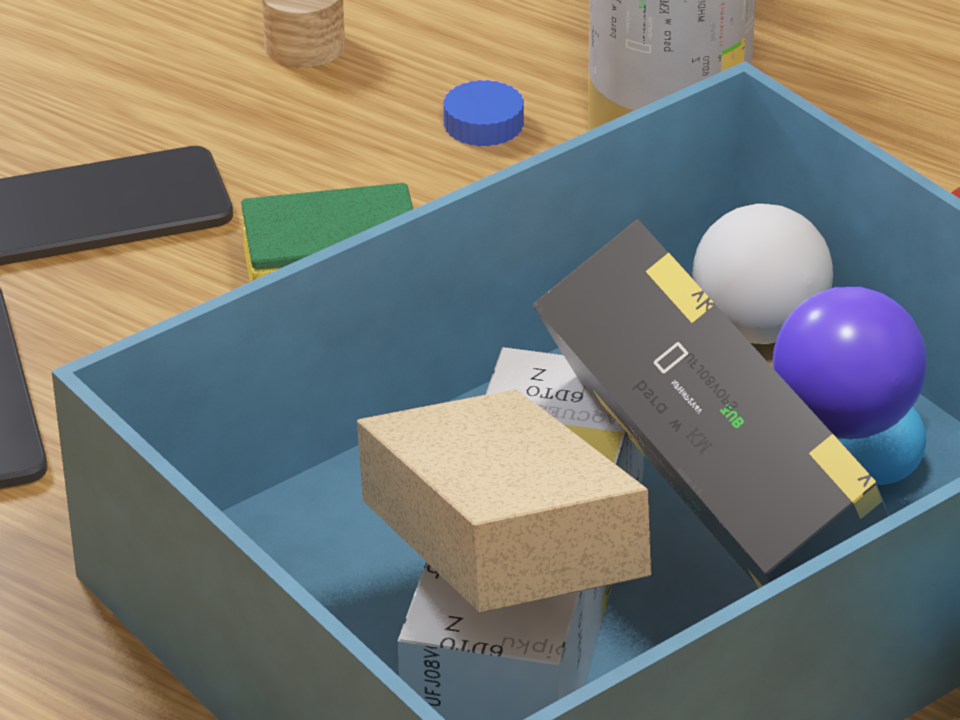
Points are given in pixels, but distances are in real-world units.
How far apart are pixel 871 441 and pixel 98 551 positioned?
14.09 inches

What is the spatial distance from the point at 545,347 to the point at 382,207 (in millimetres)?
120

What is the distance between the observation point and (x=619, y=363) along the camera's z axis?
130.3 cm

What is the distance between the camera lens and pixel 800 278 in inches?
56.37

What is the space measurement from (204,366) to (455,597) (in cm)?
17.5

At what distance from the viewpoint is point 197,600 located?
1.296m

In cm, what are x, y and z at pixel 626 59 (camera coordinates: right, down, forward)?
(7.7, -15.8, 161.3)

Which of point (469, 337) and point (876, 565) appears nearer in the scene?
point (876, 565)

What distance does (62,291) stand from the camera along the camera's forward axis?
157.4 cm

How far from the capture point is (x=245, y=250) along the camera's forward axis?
1586mm

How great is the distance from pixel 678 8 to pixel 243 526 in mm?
371

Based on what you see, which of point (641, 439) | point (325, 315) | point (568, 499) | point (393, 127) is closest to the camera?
point (568, 499)

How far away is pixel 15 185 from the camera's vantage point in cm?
163.5

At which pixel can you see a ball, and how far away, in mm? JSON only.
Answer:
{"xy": [852, 360], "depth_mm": 1304}

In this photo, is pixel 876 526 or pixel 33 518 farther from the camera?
pixel 33 518

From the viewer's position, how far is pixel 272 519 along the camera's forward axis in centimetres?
142.8

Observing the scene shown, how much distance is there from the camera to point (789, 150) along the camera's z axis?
150.6 centimetres

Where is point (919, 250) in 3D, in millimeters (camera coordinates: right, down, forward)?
(208, -52, 1453)
